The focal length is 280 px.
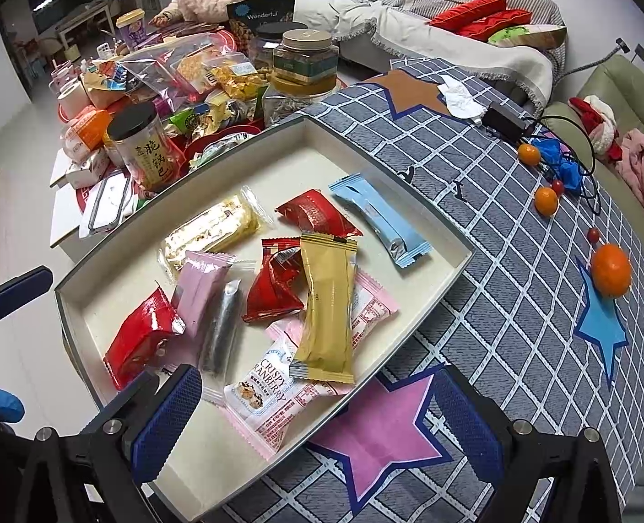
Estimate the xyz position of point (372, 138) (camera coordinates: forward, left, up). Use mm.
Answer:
(292, -56, 139)

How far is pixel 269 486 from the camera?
14.3 centimetres

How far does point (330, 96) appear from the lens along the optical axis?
0.331m

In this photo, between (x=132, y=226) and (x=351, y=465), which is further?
(x=132, y=226)

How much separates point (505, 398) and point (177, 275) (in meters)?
0.281

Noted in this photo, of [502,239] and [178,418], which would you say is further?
[502,239]

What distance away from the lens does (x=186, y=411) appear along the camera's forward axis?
0.085m

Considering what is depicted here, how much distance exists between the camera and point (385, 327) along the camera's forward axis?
0.646 feet

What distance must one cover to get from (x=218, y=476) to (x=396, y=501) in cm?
12.8

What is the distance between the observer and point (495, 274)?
0.230 m

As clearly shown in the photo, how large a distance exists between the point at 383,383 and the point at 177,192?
0.219 meters

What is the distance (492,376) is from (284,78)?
455mm

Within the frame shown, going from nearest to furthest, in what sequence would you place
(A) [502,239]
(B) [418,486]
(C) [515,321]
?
(B) [418,486]
(C) [515,321]
(A) [502,239]

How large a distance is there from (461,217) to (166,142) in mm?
483

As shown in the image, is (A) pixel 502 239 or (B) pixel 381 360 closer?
(B) pixel 381 360

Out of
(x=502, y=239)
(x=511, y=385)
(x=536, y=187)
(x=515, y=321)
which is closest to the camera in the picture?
(x=511, y=385)

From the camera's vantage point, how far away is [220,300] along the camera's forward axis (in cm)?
18.0

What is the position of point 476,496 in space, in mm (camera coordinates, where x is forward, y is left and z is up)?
(141, -127, -185)

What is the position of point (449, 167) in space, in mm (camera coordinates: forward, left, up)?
(288, -145, 110)

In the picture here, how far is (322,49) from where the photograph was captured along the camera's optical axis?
317 millimetres

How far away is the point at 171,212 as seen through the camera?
21.3 cm

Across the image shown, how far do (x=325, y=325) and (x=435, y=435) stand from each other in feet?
0.398

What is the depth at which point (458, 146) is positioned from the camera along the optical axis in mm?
311
